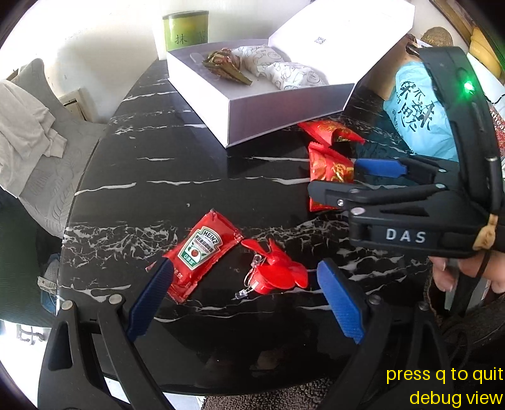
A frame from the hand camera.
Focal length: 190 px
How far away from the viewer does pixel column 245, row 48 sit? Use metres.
0.273 m.
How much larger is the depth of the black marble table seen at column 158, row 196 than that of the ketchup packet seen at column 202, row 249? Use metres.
0.029 m.
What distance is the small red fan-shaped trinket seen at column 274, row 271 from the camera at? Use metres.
0.109 m.
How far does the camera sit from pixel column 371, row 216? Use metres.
0.084 m.
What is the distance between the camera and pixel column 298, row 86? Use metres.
0.237 m.
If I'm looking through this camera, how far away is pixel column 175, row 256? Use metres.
0.135 m.
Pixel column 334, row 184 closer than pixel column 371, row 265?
Yes.
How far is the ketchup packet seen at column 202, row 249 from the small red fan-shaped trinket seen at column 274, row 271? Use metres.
0.058 m.
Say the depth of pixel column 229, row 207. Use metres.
0.168 m.
